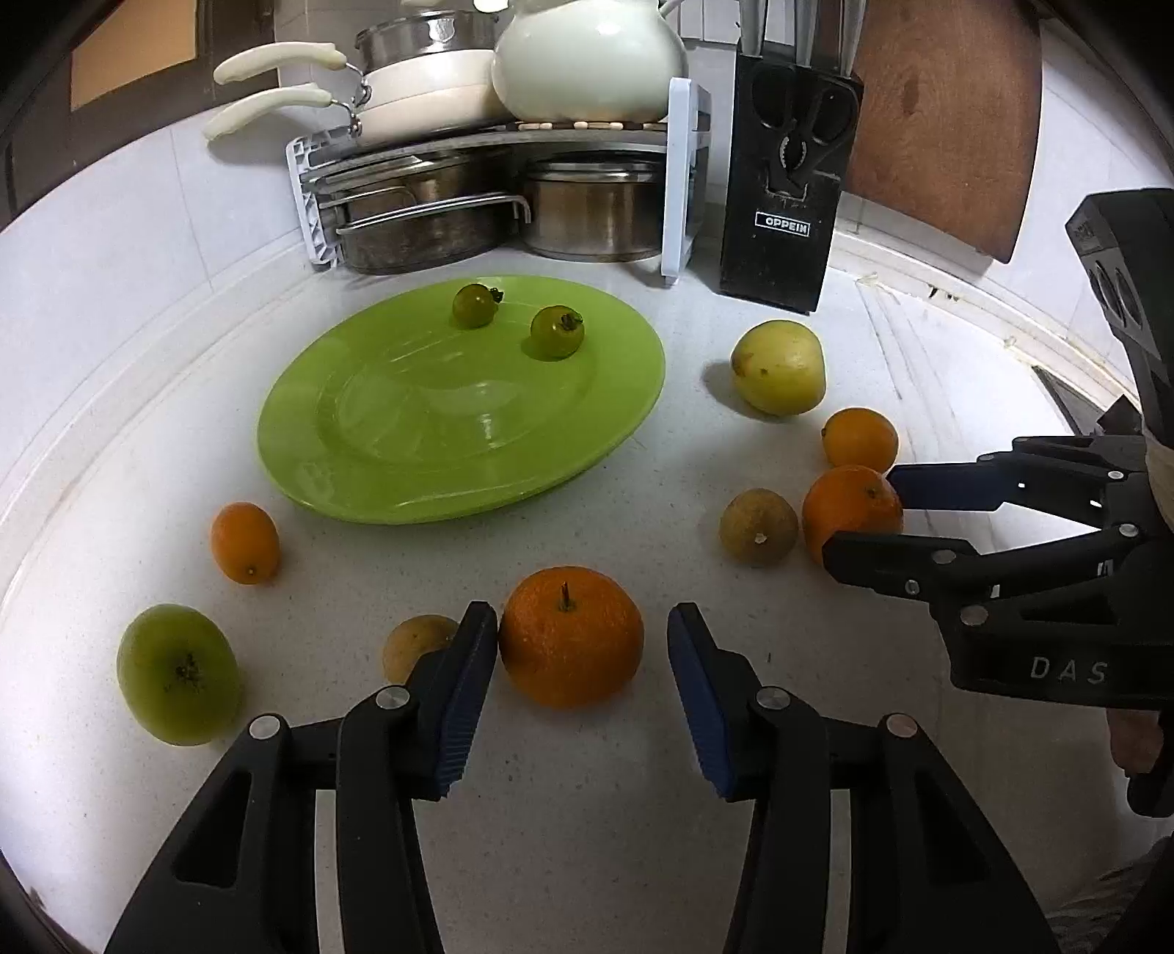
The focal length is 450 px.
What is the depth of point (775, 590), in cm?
15.3
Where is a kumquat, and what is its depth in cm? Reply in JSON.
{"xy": [244, 541], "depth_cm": 13.9}
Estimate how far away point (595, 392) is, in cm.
21.0
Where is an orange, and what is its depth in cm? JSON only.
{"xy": [571, 635], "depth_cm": 10.6}
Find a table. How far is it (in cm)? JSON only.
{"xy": [588, 845], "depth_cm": 9.9}
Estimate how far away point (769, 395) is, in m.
0.197
